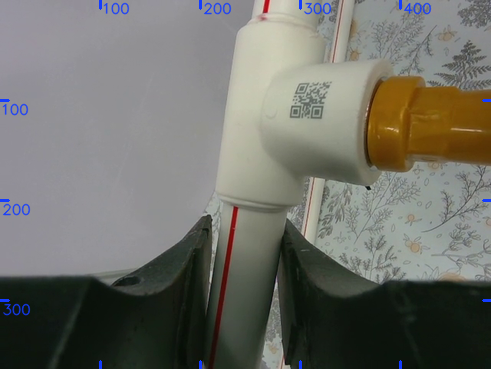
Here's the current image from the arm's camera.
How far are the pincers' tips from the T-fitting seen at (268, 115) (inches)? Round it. Distance is 3 in.
